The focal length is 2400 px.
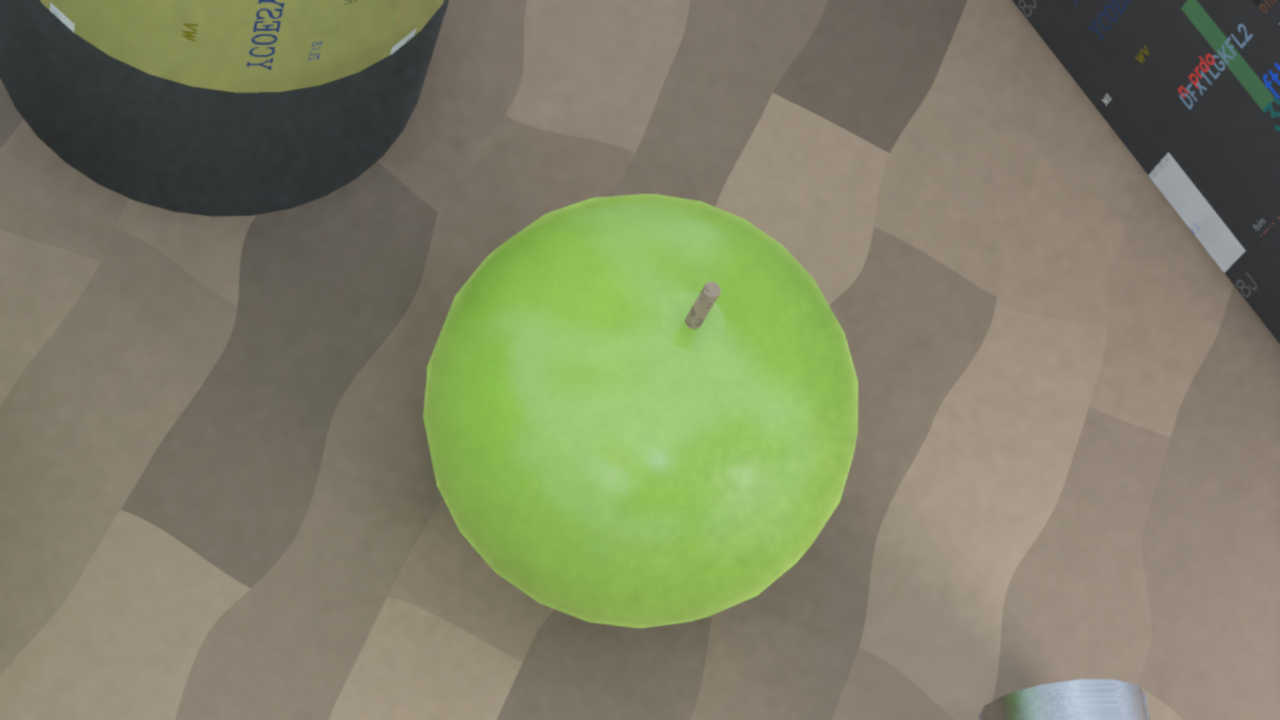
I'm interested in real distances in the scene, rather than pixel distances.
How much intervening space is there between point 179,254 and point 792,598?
117 mm

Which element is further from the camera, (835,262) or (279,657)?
(835,262)

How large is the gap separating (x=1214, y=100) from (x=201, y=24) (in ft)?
0.608

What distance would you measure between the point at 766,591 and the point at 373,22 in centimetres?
11.4

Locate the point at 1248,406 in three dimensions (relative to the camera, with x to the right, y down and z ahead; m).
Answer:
(0.111, 0.009, 0.439)

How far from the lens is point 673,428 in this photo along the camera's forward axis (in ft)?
1.118

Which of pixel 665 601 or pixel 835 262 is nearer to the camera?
pixel 665 601

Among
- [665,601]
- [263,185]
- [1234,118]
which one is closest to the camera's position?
[665,601]

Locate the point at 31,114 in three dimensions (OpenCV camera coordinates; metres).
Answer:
(-0.101, -0.041, 0.399)

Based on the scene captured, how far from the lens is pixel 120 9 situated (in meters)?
0.355

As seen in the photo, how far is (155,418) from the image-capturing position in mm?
386

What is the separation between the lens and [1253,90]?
422mm

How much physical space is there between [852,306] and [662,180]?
1.60 inches

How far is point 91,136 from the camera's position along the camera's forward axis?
0.390 m

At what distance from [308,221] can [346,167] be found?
1.1 centimetres

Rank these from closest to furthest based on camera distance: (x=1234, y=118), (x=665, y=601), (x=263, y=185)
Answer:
(x=665, y=601) < (x=263, y=185) < (x=1234, y=118)

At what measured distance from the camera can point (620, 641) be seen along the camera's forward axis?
389 millimetres

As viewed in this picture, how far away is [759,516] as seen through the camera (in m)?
0.348

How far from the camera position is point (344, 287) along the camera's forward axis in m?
0.404

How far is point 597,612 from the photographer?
359 mm

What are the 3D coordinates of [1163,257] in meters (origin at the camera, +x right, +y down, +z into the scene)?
(0.098, -0.019, 0.449)

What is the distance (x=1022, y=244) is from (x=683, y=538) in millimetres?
125
